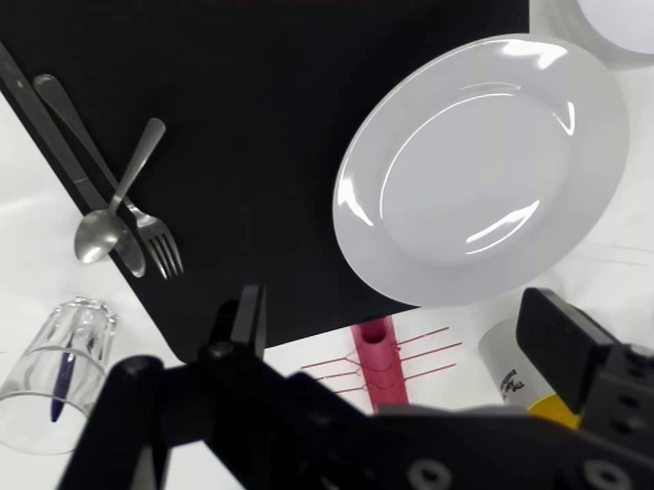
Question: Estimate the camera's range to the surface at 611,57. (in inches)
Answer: 14.3

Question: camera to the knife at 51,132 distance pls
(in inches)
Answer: 13.2

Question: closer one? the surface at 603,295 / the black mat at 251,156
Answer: black mat at 251,156

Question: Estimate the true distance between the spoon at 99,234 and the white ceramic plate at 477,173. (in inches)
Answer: 12.5

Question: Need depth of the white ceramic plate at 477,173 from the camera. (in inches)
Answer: 15.7

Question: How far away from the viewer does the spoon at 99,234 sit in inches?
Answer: 14.8

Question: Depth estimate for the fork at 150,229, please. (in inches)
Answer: 15.3

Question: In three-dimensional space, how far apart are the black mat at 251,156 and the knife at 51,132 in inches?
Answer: 5.9

